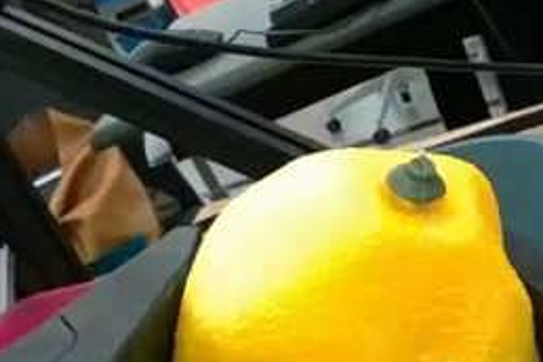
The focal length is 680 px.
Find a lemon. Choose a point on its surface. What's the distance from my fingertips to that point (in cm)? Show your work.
Where the fingertips would meet: at (335, 259), depth ~ 10.9 cm
Lemon: at (358, 360), depth ~ 7.8 cm
Ahead = object depth - fingertip depth = 7.8 - 10.9 = -3.1 cm
Right of the fingertips ~ 0.0 cm
Down from the fingertips ~ 0.6 cm
Distance = sqrt(ahead**2 + right**2 + down**2) = sqrt((-3.1)**2 + 0.0**2 + 0.6**2) = 3.2 cm
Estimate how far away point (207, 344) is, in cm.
8.3
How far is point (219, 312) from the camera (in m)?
0.08
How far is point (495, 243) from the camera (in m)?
0.09
